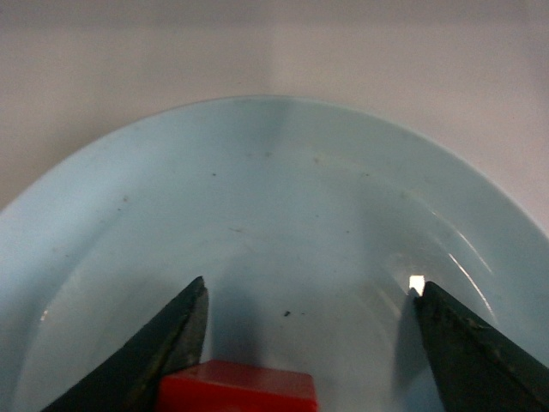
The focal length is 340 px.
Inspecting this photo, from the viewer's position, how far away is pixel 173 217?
4.52 inches

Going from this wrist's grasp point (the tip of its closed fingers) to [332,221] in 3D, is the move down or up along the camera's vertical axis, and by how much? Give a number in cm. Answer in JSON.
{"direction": "up", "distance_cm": 2.0}

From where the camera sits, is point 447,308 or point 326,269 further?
point 326,269

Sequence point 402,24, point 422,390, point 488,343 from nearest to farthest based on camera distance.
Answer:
point 488,343 < point 422,390 < point 402,24

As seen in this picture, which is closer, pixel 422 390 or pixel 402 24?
pixel 422 390

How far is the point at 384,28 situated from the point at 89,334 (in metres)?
0.15

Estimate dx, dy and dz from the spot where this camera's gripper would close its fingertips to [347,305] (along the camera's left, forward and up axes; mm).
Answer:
(-12, 1, -5)

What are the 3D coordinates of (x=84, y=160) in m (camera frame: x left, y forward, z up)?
(0.062, 0.110, 0.017)

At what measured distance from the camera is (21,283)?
108 mm

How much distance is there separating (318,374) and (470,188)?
71 mm

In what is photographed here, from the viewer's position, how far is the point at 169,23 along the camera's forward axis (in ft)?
0.48

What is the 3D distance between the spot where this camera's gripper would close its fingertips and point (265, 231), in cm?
2.4

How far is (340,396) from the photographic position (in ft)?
0.31

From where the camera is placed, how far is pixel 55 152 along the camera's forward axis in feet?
0.42

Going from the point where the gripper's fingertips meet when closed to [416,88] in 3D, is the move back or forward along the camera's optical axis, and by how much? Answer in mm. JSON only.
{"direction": "forward", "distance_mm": 26}

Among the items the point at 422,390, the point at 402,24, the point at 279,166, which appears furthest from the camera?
the point at 402,24

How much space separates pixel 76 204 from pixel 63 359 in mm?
48

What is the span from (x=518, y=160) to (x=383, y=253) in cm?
5.7

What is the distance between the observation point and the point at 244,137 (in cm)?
11.7

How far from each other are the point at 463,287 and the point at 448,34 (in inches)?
3.97

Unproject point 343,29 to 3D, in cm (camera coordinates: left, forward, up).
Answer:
(-2.7, 14.0, 7.5)

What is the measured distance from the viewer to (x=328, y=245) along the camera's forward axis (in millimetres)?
108

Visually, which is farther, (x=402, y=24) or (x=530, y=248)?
(x=402, y=24)

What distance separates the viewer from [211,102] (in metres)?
0.11

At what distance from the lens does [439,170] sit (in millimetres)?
105

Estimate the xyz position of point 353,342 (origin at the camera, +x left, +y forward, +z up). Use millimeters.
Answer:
(-22, 99, -37)
